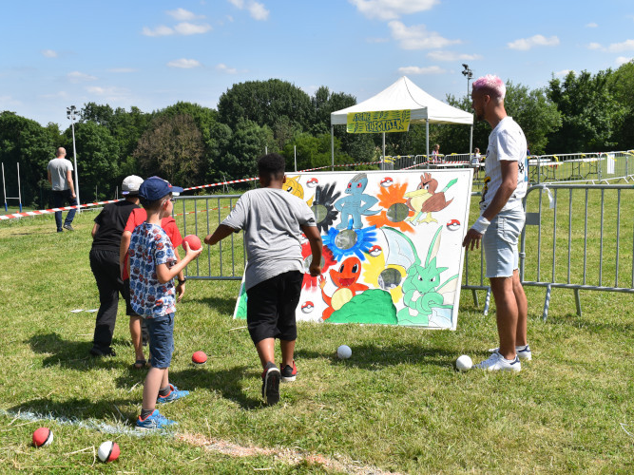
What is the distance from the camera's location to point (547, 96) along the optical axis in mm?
53863

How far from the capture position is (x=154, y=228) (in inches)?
140

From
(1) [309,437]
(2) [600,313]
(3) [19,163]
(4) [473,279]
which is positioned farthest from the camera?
(3) [19,163]

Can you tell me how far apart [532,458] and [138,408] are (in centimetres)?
262

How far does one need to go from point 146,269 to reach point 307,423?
1.44m

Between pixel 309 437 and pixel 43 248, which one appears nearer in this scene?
pixel 309 437

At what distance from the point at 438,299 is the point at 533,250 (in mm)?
4601

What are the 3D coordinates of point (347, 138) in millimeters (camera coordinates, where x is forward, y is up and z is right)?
(66416, 11977, 3669)

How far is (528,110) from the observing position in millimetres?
47484

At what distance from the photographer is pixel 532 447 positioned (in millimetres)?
3184

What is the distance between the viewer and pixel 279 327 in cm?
415

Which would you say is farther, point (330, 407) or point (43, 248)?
point (43, 248)

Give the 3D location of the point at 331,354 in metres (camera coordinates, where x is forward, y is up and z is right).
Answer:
(4.93, -1.05, 0.13)

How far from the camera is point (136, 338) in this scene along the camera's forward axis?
469 centimetres

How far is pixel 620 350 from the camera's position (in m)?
4.85

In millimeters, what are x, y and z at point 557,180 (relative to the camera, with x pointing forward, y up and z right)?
(21942, 2258, 9601)

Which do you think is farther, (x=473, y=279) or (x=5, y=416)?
(x=473, y=279)

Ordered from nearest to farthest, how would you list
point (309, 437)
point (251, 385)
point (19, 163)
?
point (309, 437)
point (251, 385)
point (19, 163)

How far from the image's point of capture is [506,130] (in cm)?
405

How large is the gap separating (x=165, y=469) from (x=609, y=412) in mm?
2826

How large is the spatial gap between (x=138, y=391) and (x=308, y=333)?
5.92 ft

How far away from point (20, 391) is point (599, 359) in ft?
15.4

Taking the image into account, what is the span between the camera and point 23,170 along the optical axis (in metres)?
77.6
